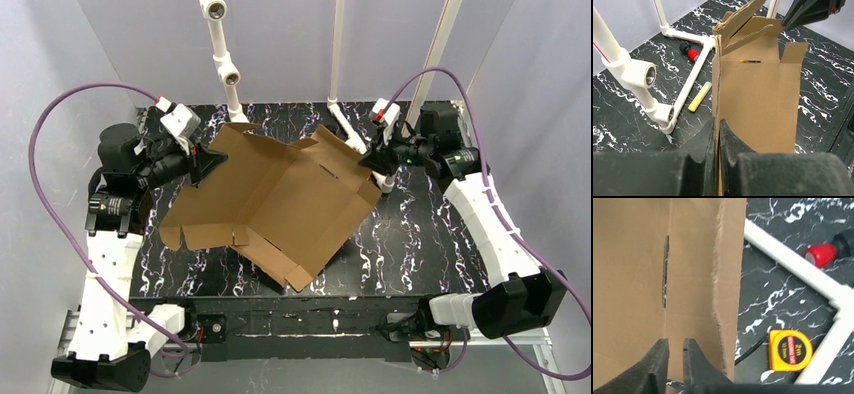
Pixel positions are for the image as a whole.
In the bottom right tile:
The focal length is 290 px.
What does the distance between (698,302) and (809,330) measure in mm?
268

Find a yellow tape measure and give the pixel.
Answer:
(791,349)

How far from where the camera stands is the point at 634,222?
0.846ft

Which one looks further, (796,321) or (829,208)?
(829,208)

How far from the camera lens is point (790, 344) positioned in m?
0.406

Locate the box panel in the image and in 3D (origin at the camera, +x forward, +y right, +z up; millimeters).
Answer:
(600, 261), at (288, -129, 36)

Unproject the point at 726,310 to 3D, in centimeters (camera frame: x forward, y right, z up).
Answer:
(15.9, 0.1, -0.8)

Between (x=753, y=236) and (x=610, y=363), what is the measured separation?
27.8 cm

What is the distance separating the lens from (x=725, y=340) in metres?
0.159

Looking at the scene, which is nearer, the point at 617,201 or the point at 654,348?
the point at 654,348

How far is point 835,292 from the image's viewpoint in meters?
0.433

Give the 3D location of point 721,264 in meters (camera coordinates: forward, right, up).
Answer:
(0.157, -0.002, 0.017)

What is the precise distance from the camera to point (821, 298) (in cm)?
45.3

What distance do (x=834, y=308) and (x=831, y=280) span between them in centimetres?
4.5

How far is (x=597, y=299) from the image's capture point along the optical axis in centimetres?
29.2

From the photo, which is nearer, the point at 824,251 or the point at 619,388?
the point at 619,388

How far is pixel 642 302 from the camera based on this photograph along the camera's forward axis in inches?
9.97

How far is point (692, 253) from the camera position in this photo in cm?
21.9

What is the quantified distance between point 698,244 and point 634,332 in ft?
0.348
